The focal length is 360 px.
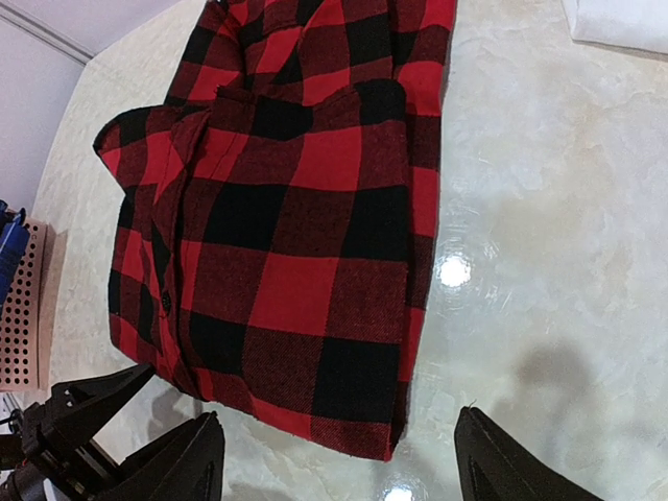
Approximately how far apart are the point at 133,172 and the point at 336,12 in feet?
0.616

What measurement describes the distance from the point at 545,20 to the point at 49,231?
2.195 ft

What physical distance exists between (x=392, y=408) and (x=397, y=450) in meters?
0.038

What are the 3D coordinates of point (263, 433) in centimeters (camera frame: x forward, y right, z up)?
(20.8, -4.7, -12.0)

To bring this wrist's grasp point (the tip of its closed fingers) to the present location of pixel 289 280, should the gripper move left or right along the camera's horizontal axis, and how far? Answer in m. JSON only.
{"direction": "left", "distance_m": 0.025}

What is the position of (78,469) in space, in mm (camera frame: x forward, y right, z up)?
(139, -147, -126)

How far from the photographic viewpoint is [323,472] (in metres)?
0.185

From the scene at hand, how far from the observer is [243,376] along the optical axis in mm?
177

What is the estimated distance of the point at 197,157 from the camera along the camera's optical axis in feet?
0.691

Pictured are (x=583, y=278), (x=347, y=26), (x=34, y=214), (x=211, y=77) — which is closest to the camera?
(x=583, y=278)

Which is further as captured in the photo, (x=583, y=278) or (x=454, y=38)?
(x=454, y=38)

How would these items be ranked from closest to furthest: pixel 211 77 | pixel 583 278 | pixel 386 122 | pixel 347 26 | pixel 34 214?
1. pixel 583 278
2. pixel 386 122
3. pixel 347 26
4. pixel 211 77
5. pixel 34 214

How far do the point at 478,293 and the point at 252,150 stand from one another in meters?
0.157

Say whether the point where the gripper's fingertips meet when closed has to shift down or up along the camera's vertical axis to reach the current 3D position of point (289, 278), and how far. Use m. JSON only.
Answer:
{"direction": "up", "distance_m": 0.038}

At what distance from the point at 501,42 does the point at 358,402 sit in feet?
0.765

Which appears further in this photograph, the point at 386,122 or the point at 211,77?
the point at 211,77

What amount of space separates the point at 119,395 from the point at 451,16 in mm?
330

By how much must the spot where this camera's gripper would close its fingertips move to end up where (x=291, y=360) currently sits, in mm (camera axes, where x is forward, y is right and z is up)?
(76, -23, -2)

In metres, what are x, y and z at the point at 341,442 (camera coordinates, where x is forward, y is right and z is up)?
(0.159, 0.003, -0.095)

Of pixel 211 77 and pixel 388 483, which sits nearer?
pixel 388 483

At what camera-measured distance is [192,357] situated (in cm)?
19.7

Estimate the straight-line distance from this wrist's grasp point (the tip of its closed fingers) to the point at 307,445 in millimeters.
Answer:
121

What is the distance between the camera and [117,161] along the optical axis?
0.784 ft

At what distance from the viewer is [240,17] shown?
0.294 meters

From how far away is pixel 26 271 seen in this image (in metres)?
0.403

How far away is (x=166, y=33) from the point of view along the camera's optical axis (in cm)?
39.8

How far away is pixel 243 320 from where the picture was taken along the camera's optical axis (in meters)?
0.178
